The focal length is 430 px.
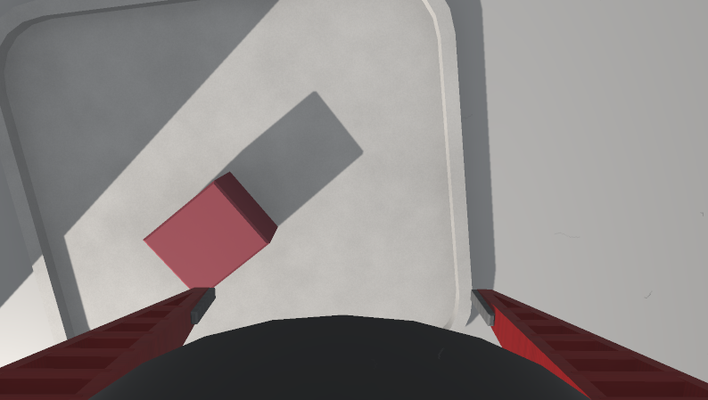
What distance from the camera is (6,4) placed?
0.728 feet

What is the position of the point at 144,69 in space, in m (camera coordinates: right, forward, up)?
(-0.112, 0.228, 0.070)

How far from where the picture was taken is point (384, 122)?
0.783 feet

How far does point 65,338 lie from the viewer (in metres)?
0.25

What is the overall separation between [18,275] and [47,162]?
7.3 cm

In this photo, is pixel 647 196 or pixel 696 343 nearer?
pixel 647 196

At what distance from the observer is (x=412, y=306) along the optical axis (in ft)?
0.86

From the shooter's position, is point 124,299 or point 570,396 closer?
point 570,396

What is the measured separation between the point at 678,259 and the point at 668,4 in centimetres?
14.8

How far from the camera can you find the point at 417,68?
23.3cm

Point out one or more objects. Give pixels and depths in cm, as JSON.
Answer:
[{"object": "block", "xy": [212, 233], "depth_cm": 21.4}, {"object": "tray", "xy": [252, 108], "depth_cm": 23.5}]

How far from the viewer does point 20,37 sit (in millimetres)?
223

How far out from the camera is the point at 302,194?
0.805 feet

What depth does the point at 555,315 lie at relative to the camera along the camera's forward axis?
0.27m

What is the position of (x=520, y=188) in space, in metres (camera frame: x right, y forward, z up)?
(0.097, 0.253, 0.007)

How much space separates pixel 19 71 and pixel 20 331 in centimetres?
15.4

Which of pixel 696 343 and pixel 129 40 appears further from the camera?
pixel 696 343

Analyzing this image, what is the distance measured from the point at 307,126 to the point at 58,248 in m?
0.16
